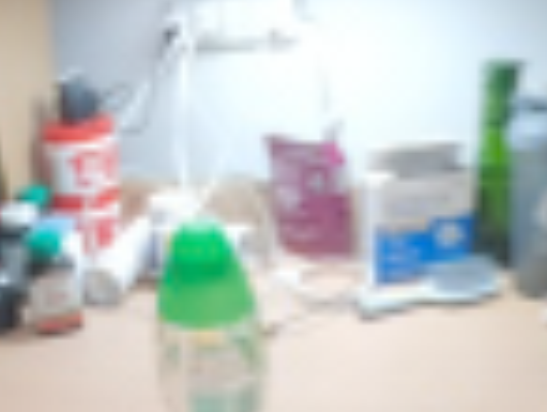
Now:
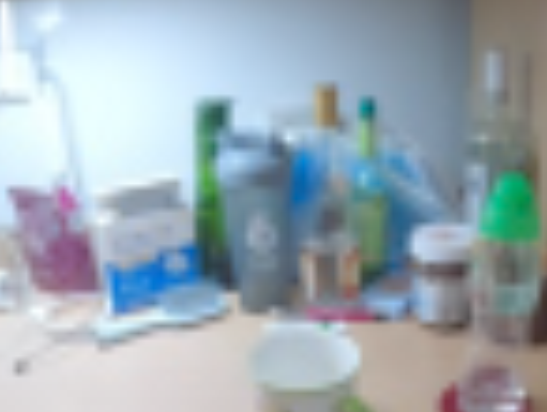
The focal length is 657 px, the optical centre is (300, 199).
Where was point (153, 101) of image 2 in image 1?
[422, 59]
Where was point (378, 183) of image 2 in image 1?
out of view
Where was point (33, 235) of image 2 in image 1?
[286, 191]
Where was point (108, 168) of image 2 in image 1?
[365, 127]
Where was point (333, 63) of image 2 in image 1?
out of view
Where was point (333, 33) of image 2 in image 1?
out of view
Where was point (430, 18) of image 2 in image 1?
out of view
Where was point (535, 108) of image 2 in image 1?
out of view
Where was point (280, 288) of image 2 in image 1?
out of view
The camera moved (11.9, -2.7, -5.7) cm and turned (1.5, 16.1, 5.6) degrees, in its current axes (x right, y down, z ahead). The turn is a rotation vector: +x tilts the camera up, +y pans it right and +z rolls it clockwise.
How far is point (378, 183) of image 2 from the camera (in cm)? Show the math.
Same point in image 1: out of view, so can't triangulate
Depth by eye ≈ 83.1 cm
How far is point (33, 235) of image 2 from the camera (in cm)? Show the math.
Same point in image 1: (286, 191)
Lens distortion: too large to triangulate
Depth by eye ≈ 83.3 cm
